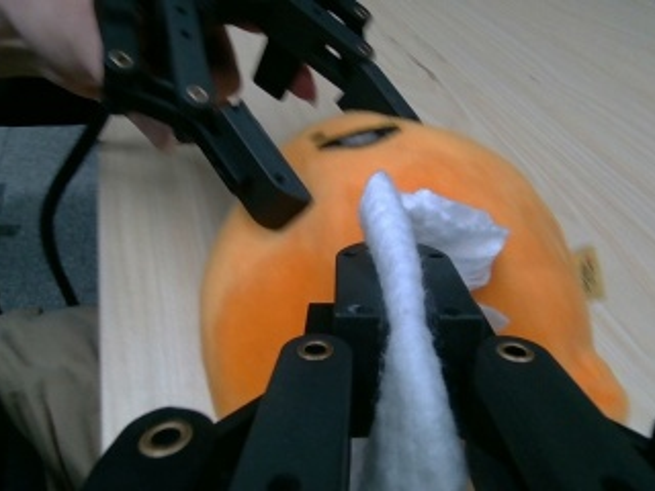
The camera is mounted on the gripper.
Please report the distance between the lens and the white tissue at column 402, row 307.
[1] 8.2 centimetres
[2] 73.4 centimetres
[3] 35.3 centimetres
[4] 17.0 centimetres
1

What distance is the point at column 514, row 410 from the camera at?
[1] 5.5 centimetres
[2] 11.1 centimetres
1

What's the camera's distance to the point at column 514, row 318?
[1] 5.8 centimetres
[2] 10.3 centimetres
2

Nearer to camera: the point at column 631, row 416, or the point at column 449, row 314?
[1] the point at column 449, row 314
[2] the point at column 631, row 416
1

